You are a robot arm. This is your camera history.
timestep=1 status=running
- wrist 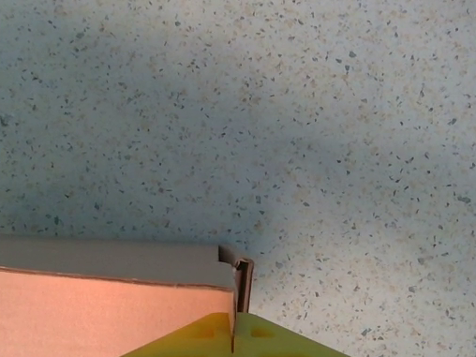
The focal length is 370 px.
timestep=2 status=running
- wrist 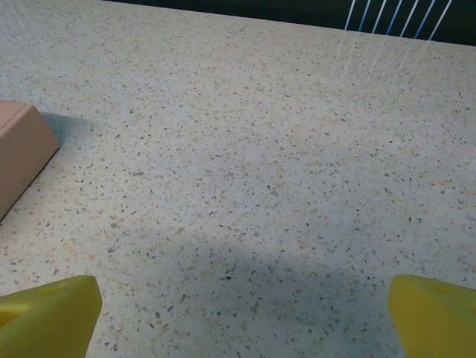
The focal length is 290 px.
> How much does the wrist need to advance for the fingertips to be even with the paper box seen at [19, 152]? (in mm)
111 mm.
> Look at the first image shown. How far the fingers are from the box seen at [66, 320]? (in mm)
50 mm.
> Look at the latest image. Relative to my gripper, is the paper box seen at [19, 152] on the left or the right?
Left.
